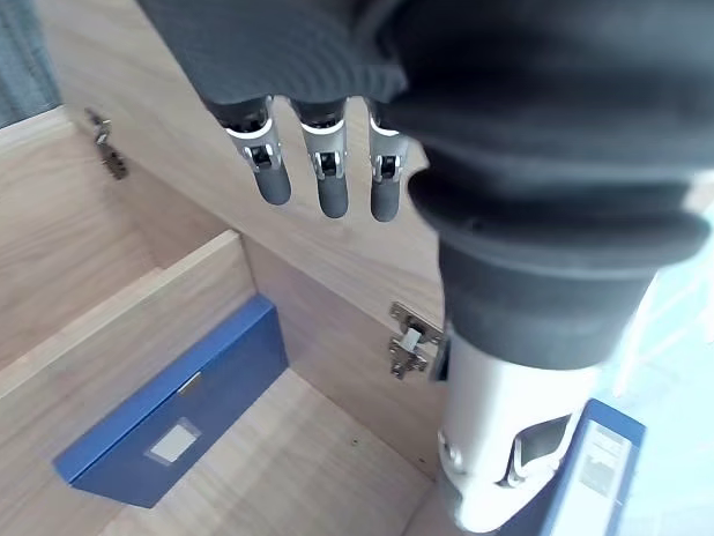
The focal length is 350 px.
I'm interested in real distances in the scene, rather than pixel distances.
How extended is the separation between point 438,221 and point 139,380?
474 millimetres

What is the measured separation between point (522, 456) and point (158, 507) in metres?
0.600

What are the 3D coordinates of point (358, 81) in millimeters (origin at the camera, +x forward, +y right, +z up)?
(58, 0, 31)

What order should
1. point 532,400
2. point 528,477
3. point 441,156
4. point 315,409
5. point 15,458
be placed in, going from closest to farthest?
point 441,156, point 532,400, point 528,477, point 15,458, point 315,409

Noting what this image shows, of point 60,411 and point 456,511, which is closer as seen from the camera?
point 456,511

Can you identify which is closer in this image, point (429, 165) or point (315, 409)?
point (429, 165)

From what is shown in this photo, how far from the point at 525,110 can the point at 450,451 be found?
0.324ft

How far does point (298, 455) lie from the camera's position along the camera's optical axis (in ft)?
1.796

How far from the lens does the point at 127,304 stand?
369 mm

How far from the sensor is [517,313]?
5.9cm

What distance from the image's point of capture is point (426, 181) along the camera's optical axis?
0.203ft

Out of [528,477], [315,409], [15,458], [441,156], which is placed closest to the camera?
[441,156]

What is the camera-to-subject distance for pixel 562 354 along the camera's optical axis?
2.41 inches

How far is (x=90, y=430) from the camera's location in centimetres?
38.9

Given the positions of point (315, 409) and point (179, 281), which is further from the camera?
point (315, 409)

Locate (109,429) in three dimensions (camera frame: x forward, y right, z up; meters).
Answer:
(0.387, -0.268, -0.175)

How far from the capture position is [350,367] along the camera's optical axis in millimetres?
466

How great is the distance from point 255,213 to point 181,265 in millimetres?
108

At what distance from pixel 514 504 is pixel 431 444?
14.91 inches

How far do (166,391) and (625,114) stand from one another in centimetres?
48.5

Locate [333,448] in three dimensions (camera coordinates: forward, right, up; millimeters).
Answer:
(553, -37, -289)

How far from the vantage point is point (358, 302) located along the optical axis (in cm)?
36.3

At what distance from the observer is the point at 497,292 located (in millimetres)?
59
